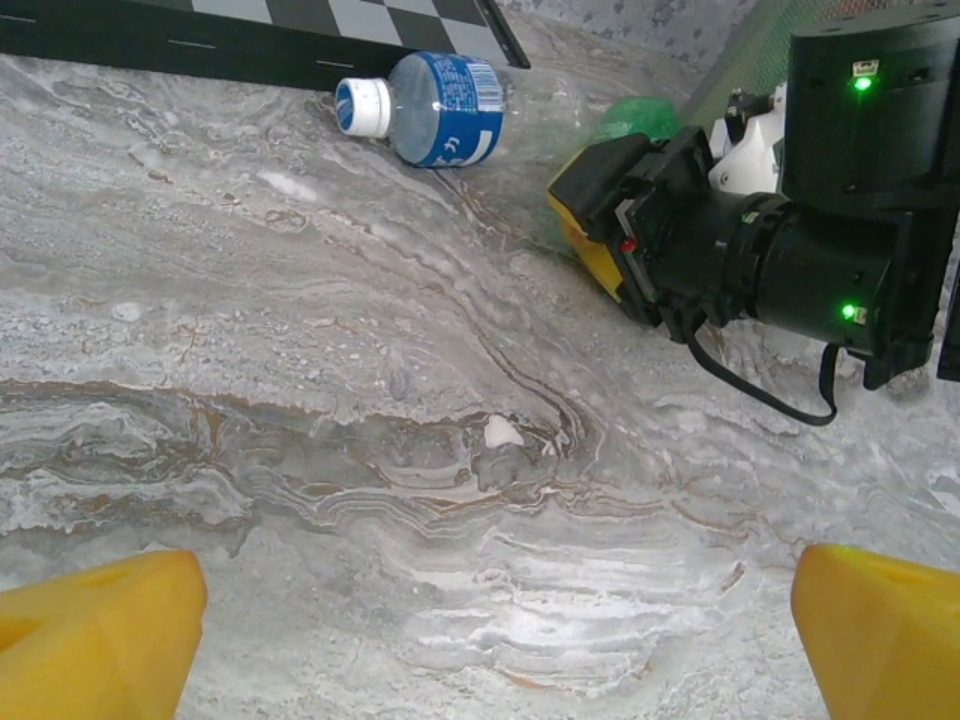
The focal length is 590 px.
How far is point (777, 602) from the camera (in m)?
0.315
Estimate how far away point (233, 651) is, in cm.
20.7
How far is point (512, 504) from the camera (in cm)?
28.1
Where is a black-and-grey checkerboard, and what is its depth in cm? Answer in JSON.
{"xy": [444, 26], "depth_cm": 39.7}
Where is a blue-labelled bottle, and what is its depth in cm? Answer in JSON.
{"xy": [447, 111], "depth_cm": 32.7}
